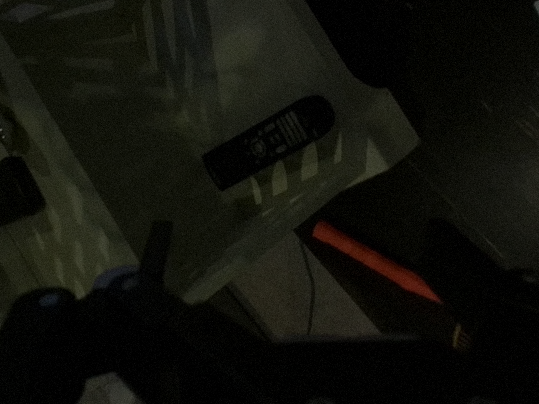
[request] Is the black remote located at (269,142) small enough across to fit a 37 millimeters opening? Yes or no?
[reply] No
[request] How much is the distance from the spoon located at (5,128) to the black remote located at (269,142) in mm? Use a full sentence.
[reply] The vector from the spoon located at (5,128) to the black remote located at (269,142) has a length of 320 millimeters.
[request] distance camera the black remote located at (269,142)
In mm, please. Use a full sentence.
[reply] The range from the camera to the black remote located at (269,142) is 580 millimeters.
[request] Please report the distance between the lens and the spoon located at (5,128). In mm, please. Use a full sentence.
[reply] Along the camera's viewing axis, the spoon located at (5,128) is 366 millimeters out.
